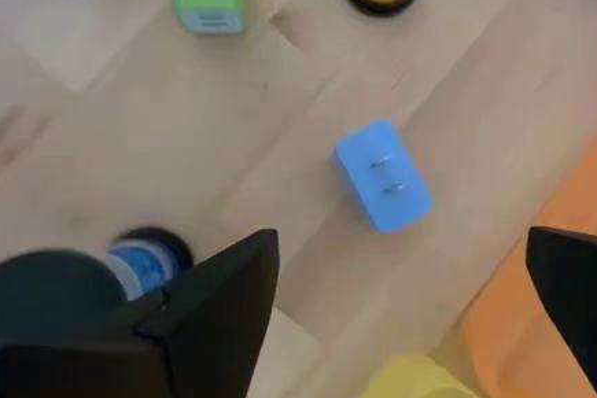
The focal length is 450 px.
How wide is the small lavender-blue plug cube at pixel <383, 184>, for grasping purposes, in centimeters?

3.0 cm

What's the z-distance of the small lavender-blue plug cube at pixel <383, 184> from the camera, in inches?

7.8 in

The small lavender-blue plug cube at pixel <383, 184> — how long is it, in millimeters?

47 mm

